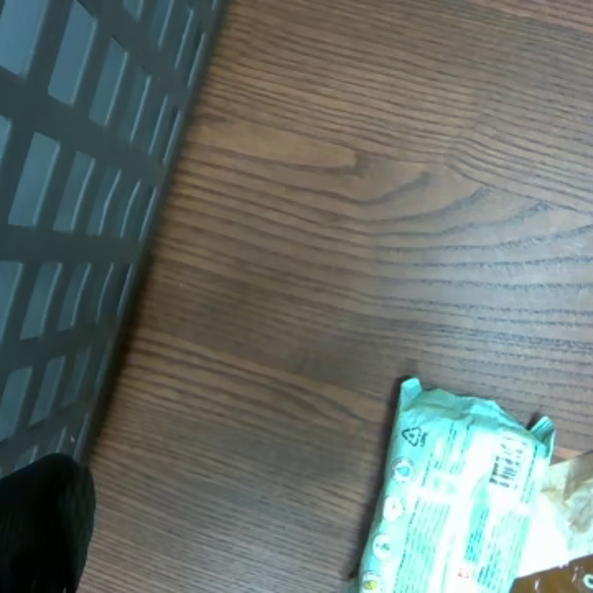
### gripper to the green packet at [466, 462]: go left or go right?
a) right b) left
a

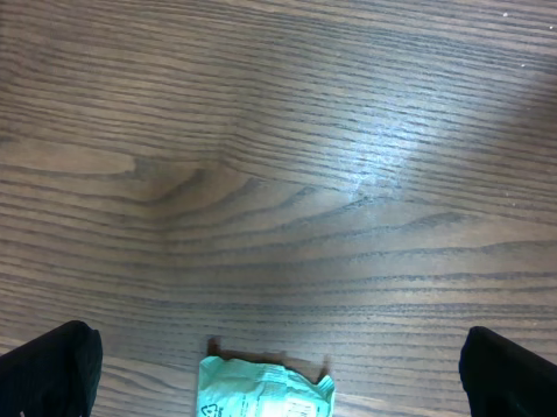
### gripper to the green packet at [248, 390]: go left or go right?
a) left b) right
a

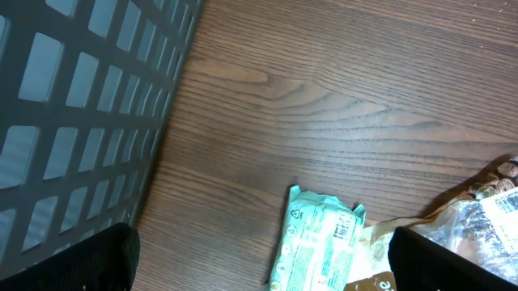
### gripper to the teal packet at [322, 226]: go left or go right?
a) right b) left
a

